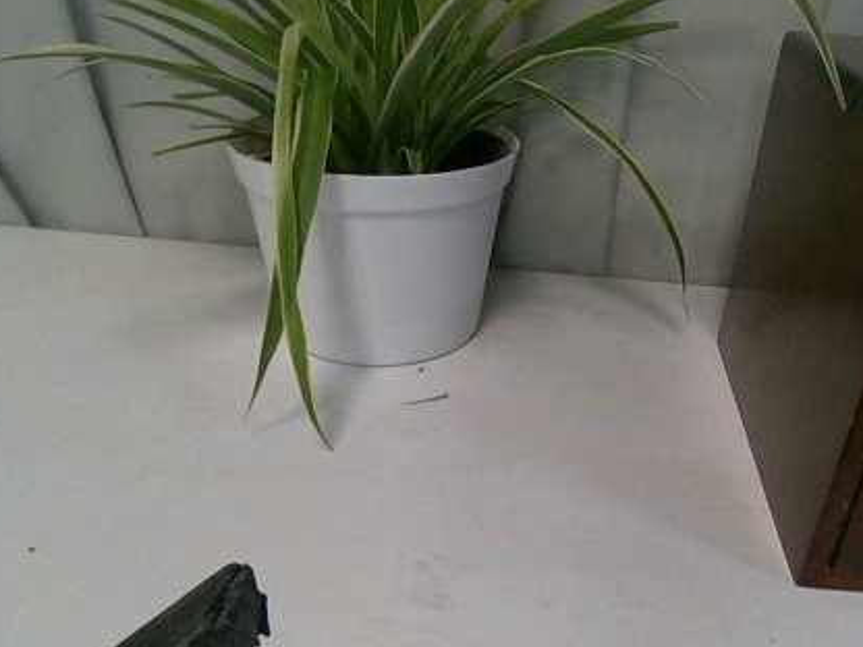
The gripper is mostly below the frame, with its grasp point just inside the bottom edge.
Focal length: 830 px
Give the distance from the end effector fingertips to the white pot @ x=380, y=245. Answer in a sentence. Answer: Measured from the fingertips, the white pot @ x=380, y=245 is 41.5 cm away.
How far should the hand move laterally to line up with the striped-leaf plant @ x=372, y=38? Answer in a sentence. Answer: The left/right gap between the gripper fingers and the striped-leaf plant @ x=372, y=38 measures 8.6 cm to the left.
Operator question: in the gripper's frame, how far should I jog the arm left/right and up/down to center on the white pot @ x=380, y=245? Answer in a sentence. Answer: The alignment correction needed for the white pot @ x=380, y=245 in gripper coordinates is 8.7 cm to the left and 7.3 cm down.
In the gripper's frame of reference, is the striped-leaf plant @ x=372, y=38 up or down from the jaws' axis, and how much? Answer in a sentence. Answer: The vertical component of the striped-leaf plant @ x=372, y=38's offset from the gripper axis, in the wrist image, is 3.6 cm up.
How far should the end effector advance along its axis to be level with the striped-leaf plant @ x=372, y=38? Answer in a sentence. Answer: Moving straight along its axis, the tool tip reaches the level of the striped-leaf plant @ x=372, y=38 after 41.7 cm.
